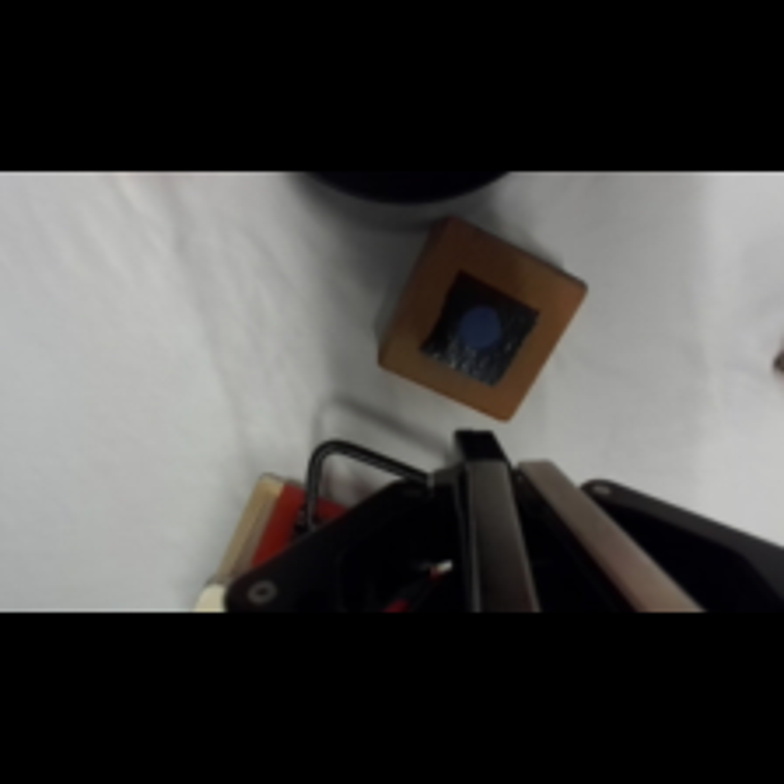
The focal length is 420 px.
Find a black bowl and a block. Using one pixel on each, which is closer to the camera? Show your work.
Black bowl: at (376, 190), depth ≈ 20.1 cm
Block: at (477, 320), depth ≈ 23.5 cm
Comparison: 20.1 < 23.5
Answer: black bowl
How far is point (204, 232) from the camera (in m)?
0.26
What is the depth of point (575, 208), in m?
0.25
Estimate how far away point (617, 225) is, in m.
0.26
